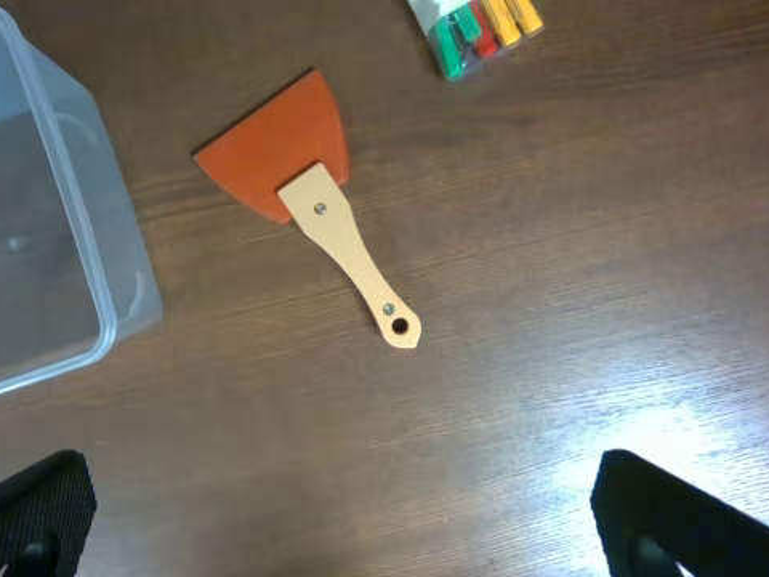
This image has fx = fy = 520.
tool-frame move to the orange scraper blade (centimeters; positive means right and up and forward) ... [-2.9, 2.0, 27.1]
